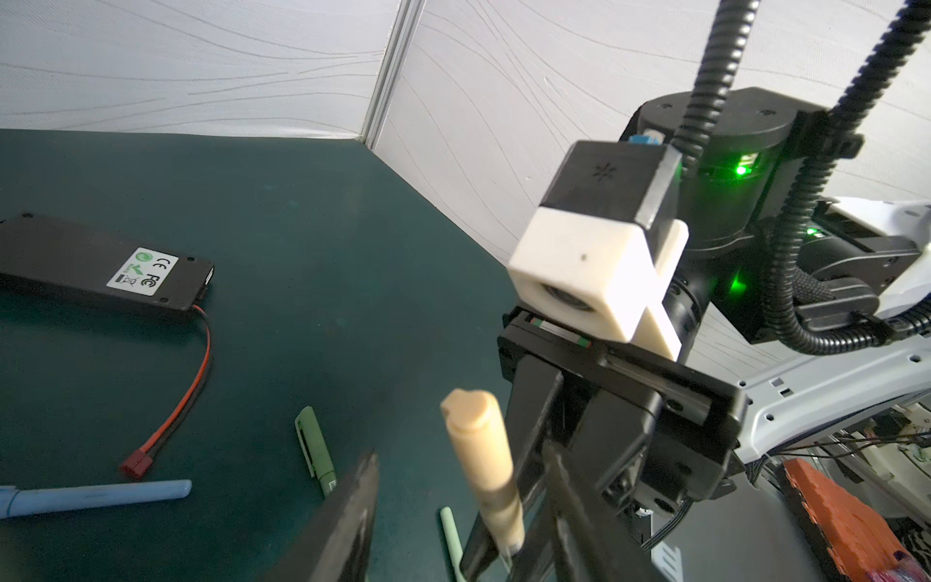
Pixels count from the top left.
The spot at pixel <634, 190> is 29.9 cm above the tabletop.
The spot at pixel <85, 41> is 9.3 cm above the tabletop.
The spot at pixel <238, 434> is 0.0 cm above the tabletop.
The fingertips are 22.1 cm off the tabletop.
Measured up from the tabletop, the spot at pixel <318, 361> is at 0.0 cm.
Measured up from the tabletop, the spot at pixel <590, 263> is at 28.3 cm.
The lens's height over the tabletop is 30.8 cm.
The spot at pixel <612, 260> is 28.7 cm above the tabletop.
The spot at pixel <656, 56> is 40.9 cm above the tabletop.
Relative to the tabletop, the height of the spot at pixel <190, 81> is 6.6 cm.
